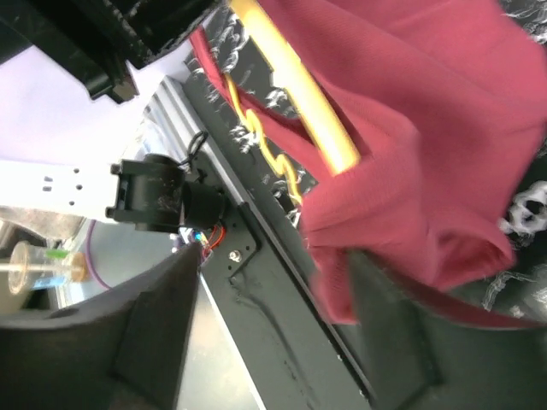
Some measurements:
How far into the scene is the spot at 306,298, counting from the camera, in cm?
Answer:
From the viewpoint of this photo, the spot at 306,298 is 37.6cm away.
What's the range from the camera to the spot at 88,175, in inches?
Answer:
The spot at 88,175 appears at a camera distance of 13.5in.
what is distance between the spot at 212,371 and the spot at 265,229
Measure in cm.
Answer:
The spot at 212,371 and the spot at 265,229 sit about 20.7cm from each other.
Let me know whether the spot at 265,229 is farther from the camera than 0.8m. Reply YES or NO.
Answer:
NO.
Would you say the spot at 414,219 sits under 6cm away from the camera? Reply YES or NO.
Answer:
NO.
